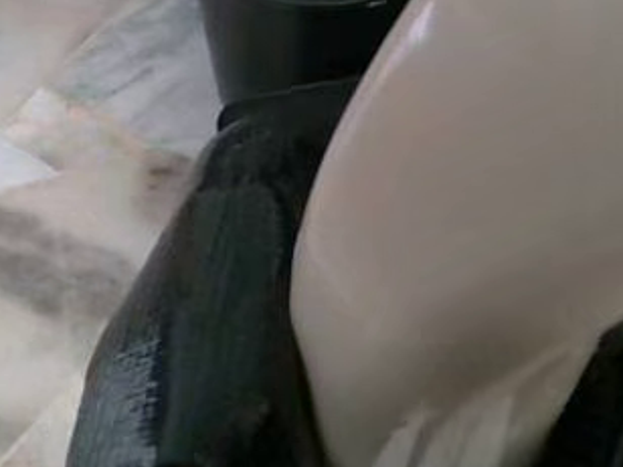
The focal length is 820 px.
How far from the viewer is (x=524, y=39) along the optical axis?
0.072 m

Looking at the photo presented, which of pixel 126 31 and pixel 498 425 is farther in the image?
pixel 126 31

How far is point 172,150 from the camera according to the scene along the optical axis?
3.199 feet

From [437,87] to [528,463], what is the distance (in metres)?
0.035

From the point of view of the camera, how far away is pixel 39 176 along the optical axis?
3.124 ft

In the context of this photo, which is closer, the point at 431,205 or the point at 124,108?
the point at 431,205

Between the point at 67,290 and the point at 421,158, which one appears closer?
the point at 421,158

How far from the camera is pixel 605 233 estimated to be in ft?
0.239

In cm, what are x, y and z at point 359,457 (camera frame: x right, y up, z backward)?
(0.4, -1.9, -7.2)

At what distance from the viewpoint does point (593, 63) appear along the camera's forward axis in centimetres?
6.8

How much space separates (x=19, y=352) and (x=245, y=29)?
15.82 inches

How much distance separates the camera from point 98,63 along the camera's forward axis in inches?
41.10

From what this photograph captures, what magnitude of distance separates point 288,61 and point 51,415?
1.379 feet

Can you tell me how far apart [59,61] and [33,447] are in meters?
0.497

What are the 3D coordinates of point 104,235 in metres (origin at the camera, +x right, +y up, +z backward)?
(-0.231, -0.002, -0.914)

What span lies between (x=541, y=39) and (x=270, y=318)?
3.4cm

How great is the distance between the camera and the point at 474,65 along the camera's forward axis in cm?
7.5

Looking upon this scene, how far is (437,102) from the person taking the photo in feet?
0.257

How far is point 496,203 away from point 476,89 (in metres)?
0.011

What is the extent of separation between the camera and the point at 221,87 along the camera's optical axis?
0.965 metres

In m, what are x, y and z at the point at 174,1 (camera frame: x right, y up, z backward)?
(-0.187, 0.319, -1.105)
